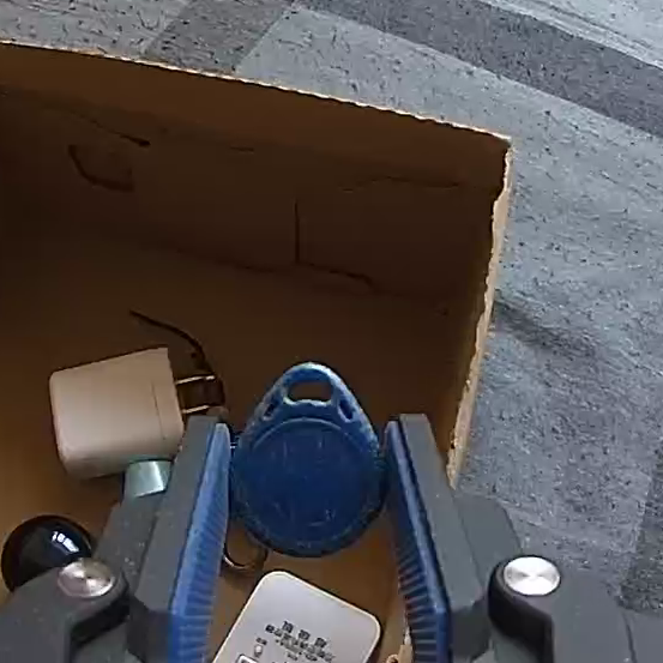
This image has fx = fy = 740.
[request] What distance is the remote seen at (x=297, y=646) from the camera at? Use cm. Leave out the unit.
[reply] 23
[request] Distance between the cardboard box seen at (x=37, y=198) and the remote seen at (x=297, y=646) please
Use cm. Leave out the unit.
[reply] 23
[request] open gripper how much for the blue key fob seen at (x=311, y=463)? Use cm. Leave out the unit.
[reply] 3
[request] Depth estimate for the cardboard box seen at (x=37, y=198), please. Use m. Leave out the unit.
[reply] 0.33
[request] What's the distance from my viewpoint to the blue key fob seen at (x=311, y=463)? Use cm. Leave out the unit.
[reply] 12
